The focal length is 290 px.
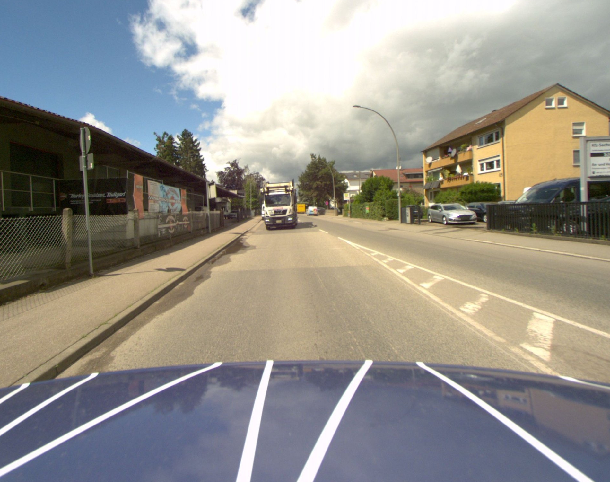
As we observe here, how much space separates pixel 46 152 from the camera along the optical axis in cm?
1087

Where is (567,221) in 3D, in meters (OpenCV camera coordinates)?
(9.35, -0.80, 11.83)

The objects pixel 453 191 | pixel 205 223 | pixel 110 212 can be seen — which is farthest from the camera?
pixel 453 191

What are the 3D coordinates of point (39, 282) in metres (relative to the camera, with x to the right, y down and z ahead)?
(-5.54, 0.87, 5.56)

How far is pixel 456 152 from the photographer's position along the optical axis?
119ft

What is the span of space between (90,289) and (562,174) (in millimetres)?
38621

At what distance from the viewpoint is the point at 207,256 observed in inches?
395

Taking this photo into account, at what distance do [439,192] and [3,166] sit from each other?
130 ft

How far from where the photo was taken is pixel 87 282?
19.4 ft

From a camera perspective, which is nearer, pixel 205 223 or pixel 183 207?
pixel 183 207

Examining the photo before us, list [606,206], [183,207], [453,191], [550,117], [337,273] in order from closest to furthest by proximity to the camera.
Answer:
[337,273], [606,206], [183,207], [550,117], [453,191]

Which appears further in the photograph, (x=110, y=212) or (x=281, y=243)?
(x=281, y=243)

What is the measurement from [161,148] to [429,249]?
2656 inches

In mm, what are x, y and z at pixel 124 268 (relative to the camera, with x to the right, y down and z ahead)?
(-5063, 775, 7671)

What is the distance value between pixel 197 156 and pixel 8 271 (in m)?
69.1

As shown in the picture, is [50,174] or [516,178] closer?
[50,174]

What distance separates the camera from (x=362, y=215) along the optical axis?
118 feet

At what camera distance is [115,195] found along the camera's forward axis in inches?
386

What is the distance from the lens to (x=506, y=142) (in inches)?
1172

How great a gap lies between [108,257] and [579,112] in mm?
40606

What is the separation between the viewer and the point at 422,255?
33.4 ft

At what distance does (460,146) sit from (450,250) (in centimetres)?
3306

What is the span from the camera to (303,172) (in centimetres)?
5982
